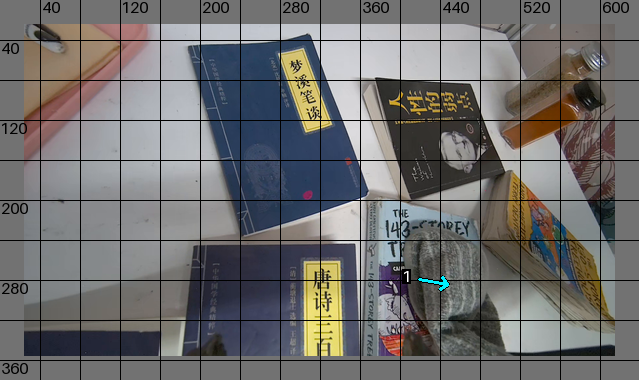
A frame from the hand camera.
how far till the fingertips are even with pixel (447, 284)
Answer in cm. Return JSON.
{"estimate_cm": 9.1}
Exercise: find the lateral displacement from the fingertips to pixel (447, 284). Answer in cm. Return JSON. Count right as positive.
{"right_cm": 12.3}
